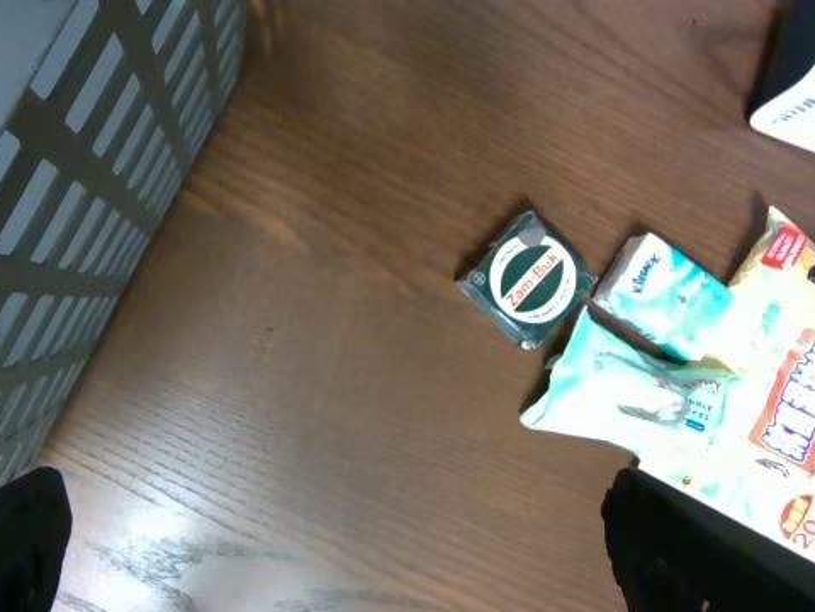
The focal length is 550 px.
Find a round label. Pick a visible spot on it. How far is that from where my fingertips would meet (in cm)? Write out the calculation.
Where the fingertips would meet: at (326, 502), depth ~ 9.5 cm
Round label: at (533, 271), depth ~ 34.3 cm
Ahead = object depth - fingertip depth = 34.3 - 9.5 = 24.8 cm
Right of the fingertips ~ 12.6 cm
Down from the fingertips ~ -5.6 cm
Total distance = sqrt(ahead**2 + right**2 + down**2) = sqrt(24.8**2 + 12.6**2 + (-5.6)**2) = 28.4 cm
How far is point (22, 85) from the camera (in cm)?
10.0
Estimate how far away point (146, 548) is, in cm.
33.7
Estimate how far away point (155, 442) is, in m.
0.34
